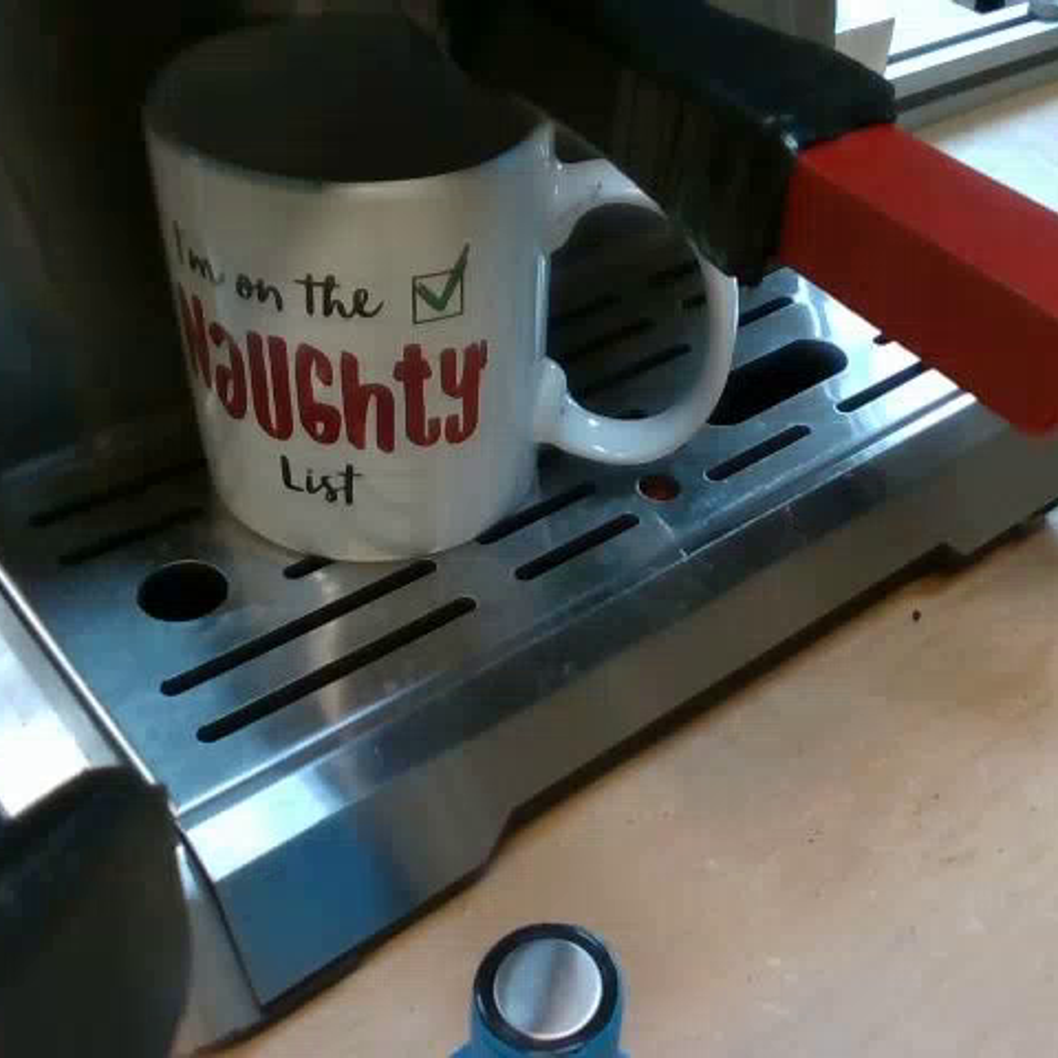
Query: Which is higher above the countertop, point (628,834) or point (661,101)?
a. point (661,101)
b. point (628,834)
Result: a. point (661,101)
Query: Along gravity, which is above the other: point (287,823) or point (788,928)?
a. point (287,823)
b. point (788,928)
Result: a. point (287,823)
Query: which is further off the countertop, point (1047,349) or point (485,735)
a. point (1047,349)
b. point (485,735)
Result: a. point (1047,349)
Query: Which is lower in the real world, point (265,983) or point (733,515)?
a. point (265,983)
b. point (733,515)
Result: a. point (265,983)
